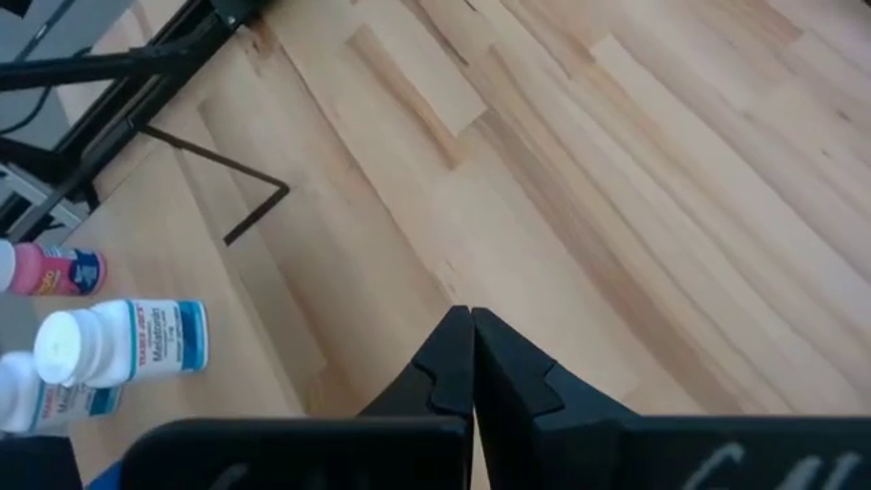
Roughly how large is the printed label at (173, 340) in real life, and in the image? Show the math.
Physical size: about 4.8 cm
Edges: (132, 340), (207, 340)
Size in the image = 207 - 132 = 75 px
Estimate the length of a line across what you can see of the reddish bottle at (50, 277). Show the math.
Physical size: about 3.5 cm
Edges: (49, 294), (54, 247)
Size in the image = sqrt((54 - 49)^2 + (294 - 247)^2) = 47 px
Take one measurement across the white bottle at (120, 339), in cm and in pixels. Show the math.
Physical size: about 4.7 cm
Edges: (113, 300), (128, 379)
Size in the image = sqrt((128 - 113)^2 + (379 - 300)^2) = 80 px
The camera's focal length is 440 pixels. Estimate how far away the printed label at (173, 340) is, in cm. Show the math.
Depth = focal length * physical size / size in the image = 440 * 4.8 / 75 = 28.2 cm
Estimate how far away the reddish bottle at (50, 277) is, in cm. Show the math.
Depth = focal length * physical size / size in the image = 440 * 3.5 / 47 = 32.8 cm
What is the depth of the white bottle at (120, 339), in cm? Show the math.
Depth = focal length * physical size / size in the image = 440 * 4.7 / 80 = 25.9 cm
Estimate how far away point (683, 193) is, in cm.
34.7
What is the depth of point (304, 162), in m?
0.484
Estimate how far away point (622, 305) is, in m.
0.352
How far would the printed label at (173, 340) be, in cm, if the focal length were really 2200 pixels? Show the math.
Depth = focal length * physical size / size in the image = 2200 * 4.8 / 75 = 140.8 cm
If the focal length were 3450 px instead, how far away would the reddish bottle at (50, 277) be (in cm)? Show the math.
Depth = focal length * physical size / size in the image = 3450 * 3.5 / 47 = 256.9 cm
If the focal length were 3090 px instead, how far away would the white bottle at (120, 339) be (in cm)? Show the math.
Depth = focal length * physical size / size in the image = 3090 * 4.7 / 80 = 181.5 cm
